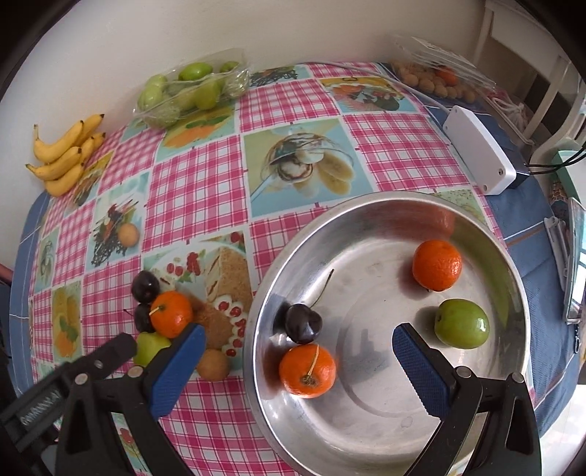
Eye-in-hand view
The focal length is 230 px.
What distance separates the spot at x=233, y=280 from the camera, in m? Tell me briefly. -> The z-distance from the camera to the spot at x=233, y=280 is 0.180 m.
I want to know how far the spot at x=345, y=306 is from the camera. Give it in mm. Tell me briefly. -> The camera is separated from the spot at x=345, y=306 by 166 mm.
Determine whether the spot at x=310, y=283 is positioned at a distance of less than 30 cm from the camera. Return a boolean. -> true
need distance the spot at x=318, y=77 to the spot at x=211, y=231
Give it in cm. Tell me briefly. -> The distance of the spot at x=318, y=77 from the spot at x=211, y=231 is about 30.2 cm.
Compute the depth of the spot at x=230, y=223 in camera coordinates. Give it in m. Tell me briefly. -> The depth of the spot at x=230, y=223 is 0.197 m.
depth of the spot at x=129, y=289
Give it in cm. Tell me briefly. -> The distance between the lens and the spot at x=129, y=289 is 18.5 cm.
